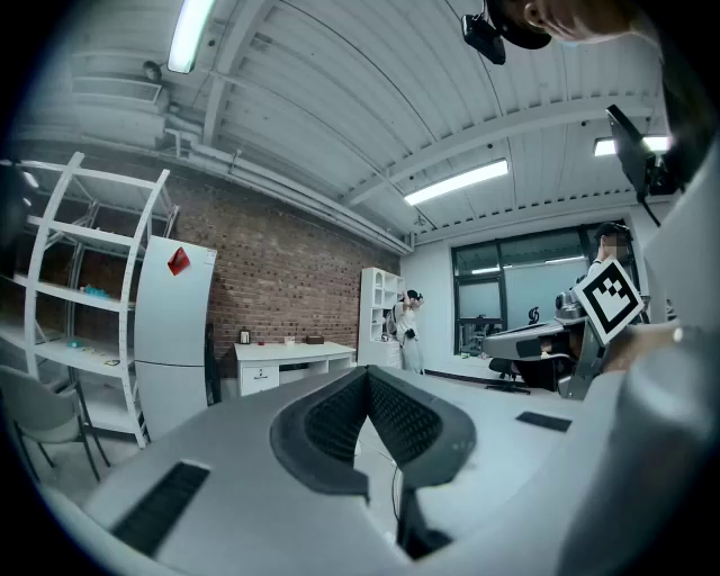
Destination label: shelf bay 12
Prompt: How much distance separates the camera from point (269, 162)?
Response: 1.66 meters

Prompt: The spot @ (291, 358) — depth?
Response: 1.37 meters

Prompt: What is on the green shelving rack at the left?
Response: The rack is white, not green; it holds a few small items.

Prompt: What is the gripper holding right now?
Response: Nothing; it looks empty.

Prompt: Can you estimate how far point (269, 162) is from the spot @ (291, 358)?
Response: 2.22 meters

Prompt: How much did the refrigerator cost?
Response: Can't tell from the photo.

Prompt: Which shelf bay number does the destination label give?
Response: The label gives shelf bay 12.

